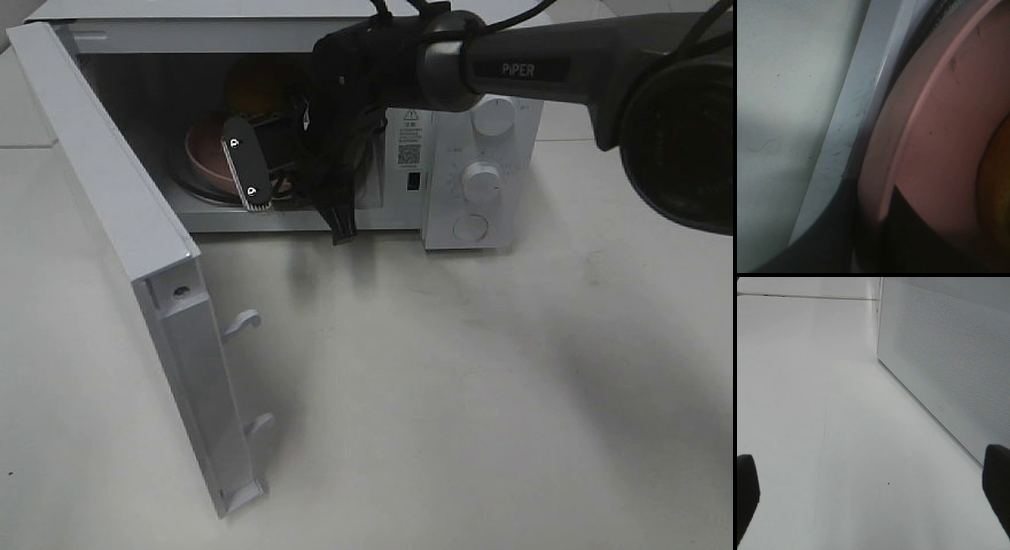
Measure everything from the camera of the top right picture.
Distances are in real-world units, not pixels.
Q1. What's the length of the vector from point <858, 123> to point <965, 199>?
A1. The real-world distance between point <858, 123> and point <965, 199> is approximately 7.4 cm.

Q2. What's the range from the camera to point <908, 247>?
A2. Point <908, 247> sits 7.1 cm from the camera.

Q3. Estimate how far from the lens point <772, 10> is.
A3. The distance from the camera to point <772, 10> is 13.6 cm.

Q4. From the viewpoint of this shot, is point <965, 199> under 24 cm away?
A4. yep

Q5. Give the depth of point <858, 123> relative to the camera.
A5. The distance between the lens and point <858, 123> is 12.8 cm.

Q6. How much is the distance from point <739, 74> to point <919, 70>?
A6. The distance from point <739, 74> to point <919, 70> is 9.2 cm.

